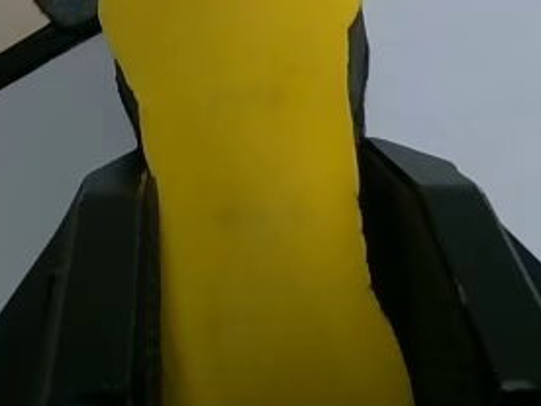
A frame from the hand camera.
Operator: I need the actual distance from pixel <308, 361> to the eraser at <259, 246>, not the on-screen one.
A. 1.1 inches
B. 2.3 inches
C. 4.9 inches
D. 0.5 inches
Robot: D. 0.5 inches
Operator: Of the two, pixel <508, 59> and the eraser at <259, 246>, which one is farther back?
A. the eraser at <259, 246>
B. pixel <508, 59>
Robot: B. pixel <508, 59>
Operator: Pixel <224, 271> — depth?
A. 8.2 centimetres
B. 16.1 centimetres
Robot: A. 8.2 centimetres
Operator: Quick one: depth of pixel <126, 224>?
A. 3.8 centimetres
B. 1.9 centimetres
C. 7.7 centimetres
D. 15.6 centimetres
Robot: C. 7.7 centimetres
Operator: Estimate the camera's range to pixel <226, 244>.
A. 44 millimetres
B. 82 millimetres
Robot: B. 82 millimetres
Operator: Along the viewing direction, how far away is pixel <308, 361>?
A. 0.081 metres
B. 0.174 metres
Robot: A. 0.081 metres
